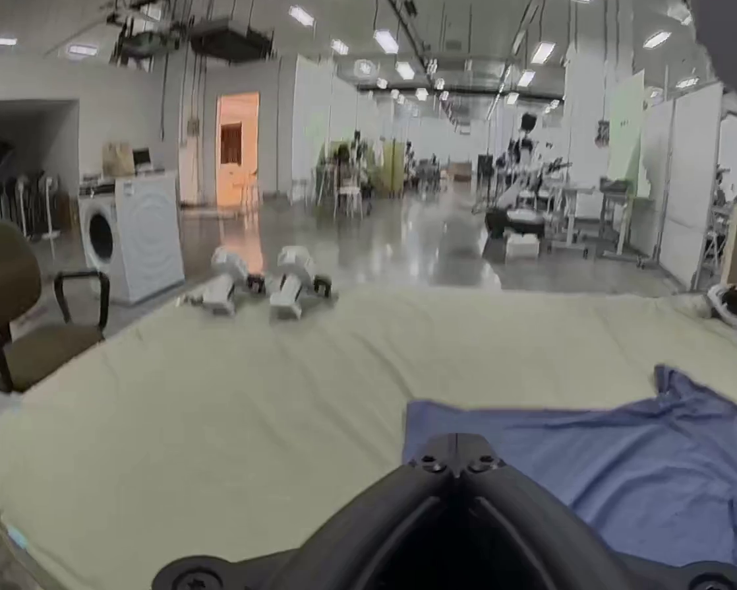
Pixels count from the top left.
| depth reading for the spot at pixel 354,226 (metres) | 5.11 |
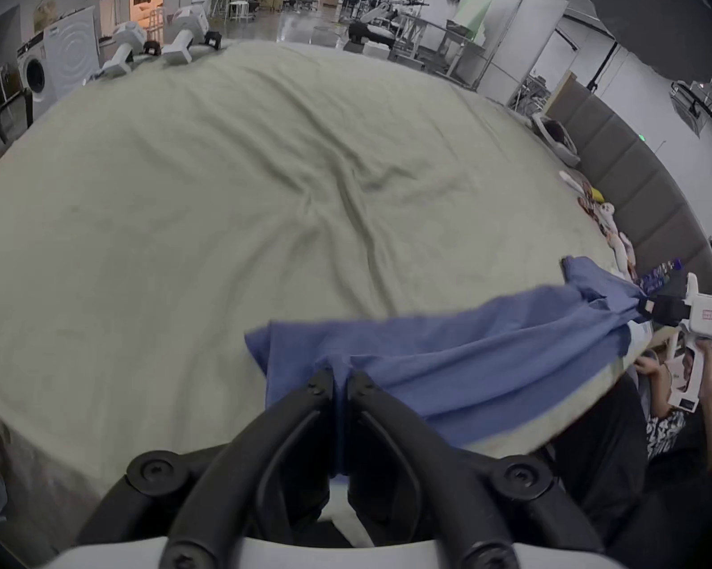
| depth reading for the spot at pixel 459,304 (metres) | 0.23 |
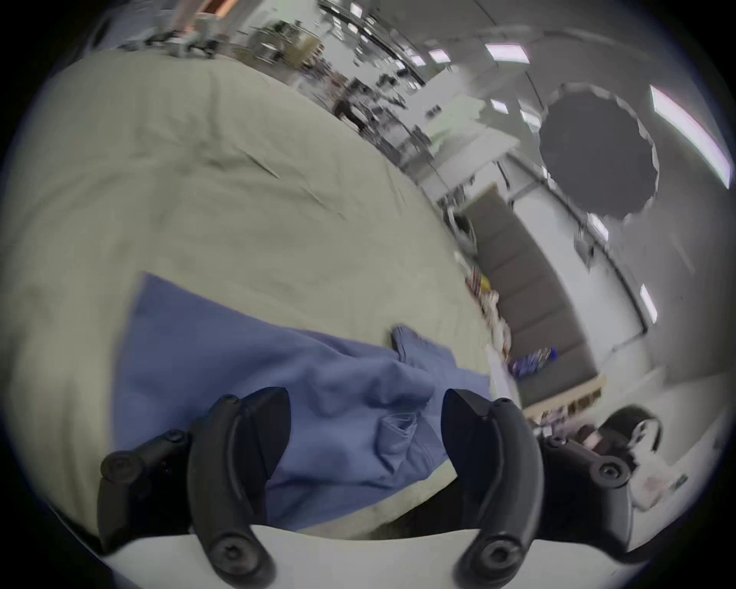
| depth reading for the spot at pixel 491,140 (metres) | 2.27 |
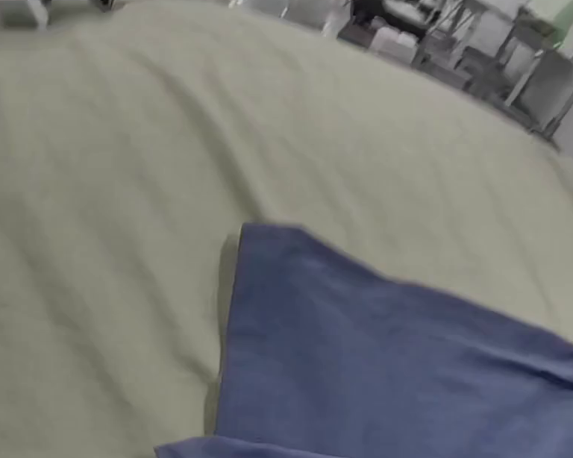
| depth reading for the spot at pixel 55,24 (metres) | 0.48 |
